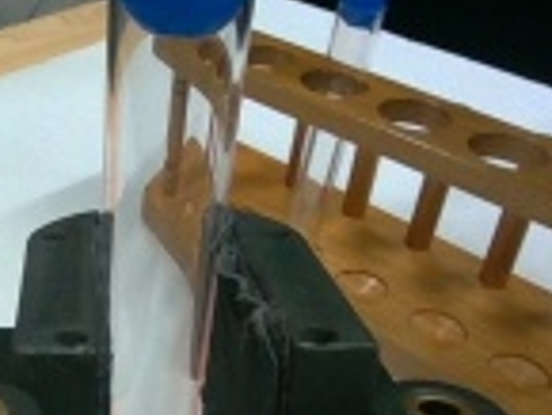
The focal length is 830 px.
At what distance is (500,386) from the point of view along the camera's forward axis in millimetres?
284

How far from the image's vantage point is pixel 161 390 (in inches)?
3.31

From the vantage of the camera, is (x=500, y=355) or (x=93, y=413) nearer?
(x=93, y=413)

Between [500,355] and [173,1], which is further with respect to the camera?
[500,355]

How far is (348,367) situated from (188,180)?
2.2 centimetres

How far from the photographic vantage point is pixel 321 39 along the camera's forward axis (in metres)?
0.544

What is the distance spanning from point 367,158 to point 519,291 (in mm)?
74

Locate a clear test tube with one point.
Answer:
(173, 180)

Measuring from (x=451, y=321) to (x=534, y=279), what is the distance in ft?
0.214

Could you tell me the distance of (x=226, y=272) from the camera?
0.090 m

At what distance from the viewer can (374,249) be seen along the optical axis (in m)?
0.337

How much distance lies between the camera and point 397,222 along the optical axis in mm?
355

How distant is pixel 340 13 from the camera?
0.281 metres

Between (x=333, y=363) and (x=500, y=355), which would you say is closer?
(x=333, y=363)

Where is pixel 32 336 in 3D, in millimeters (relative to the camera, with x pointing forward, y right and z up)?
(77, -23, -12)

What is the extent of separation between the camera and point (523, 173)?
0.835 feet

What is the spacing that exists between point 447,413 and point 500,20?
1.068 meters

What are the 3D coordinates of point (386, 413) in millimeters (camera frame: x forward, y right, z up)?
(74, 9, -18)
